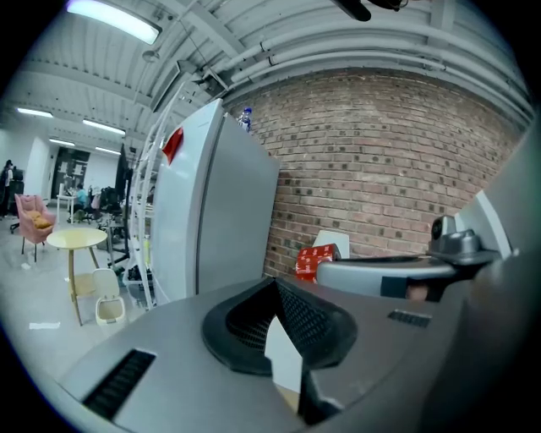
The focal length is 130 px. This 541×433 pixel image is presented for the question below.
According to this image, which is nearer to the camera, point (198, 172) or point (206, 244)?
point (198, 172)

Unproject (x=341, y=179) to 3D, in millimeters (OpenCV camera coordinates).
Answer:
(409, -202, 694)

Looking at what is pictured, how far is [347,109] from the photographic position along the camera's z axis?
667 millimetres

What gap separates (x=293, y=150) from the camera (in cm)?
85.3

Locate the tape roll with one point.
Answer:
(317, 260)

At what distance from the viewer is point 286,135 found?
887 millimetres

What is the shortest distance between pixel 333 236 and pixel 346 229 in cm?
17.8

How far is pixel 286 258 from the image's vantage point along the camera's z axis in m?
0.831

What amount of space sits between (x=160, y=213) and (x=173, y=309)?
2.160 ft

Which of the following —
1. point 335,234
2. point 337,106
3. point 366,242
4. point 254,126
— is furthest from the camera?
point 254,126

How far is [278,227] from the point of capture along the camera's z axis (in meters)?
0.874

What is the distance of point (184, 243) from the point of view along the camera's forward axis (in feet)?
1.155

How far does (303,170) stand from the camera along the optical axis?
0.811 m

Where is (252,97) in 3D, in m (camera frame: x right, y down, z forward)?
(-0.222, -1.289, 1.122)

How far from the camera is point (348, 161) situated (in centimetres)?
67.4

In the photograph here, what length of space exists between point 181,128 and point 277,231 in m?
0.803

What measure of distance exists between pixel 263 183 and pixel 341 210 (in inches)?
18.54

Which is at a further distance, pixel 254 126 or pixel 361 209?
pixel 254 126
